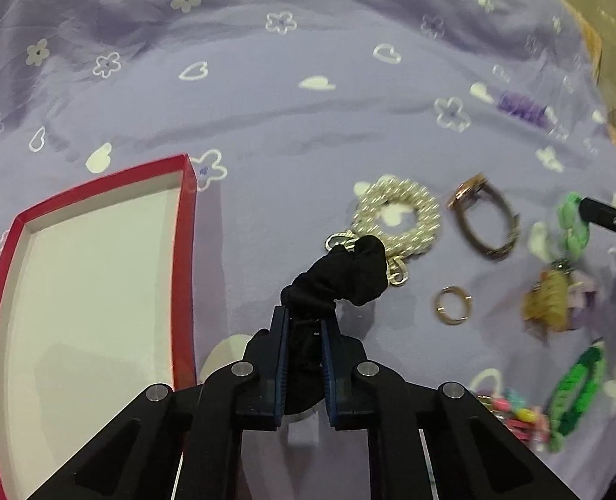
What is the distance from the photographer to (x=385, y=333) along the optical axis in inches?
5.65

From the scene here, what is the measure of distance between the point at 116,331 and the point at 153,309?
0.032 meters

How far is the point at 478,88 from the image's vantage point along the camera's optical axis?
295mm

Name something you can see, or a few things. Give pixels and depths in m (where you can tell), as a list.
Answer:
- bedspread [270, 118]: 0.229 m
- watch [484, 222]: 0.181 m
- green braided band [580, 391]
- black scrunchie [343, 274]: 0.124 m
- open red box [84, 291]: 0.155 m
- pearl bracelet [400, 216]

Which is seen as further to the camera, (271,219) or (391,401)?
(271,219)

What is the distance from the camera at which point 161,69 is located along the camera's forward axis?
256 mm

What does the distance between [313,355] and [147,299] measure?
11.0 cm

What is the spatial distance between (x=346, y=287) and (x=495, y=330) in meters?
0.106

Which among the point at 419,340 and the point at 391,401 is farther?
the point at 419,340

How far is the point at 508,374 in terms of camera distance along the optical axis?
0.408 feet

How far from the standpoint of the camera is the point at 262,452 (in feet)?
0.357

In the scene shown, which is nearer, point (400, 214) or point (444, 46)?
point (400, 214)

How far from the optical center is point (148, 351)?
5.36 inches

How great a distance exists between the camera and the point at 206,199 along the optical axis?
19.4cm

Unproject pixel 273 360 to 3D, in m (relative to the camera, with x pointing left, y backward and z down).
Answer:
(0.011, -0.086, 0.036)

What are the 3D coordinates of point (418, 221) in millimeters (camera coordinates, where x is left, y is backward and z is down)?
(-73, -175, -19)

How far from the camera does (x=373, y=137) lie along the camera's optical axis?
21.7 cm

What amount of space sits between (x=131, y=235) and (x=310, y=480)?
0.638 ft
